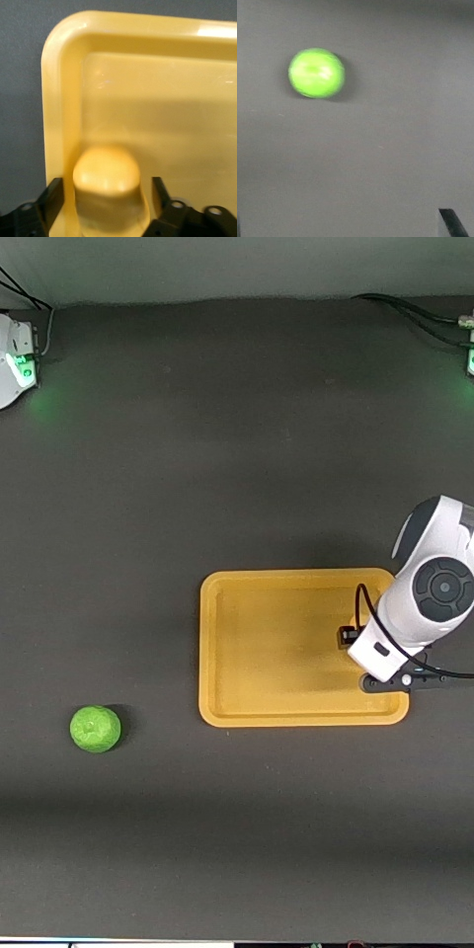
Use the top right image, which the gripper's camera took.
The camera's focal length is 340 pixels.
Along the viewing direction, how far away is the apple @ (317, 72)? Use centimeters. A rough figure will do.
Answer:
45
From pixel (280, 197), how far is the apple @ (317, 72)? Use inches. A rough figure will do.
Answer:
9
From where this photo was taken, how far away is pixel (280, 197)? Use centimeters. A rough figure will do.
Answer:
55
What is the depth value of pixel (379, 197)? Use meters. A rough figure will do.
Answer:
0.55
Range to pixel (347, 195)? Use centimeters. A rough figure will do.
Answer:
55
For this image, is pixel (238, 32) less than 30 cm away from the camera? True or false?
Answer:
False.
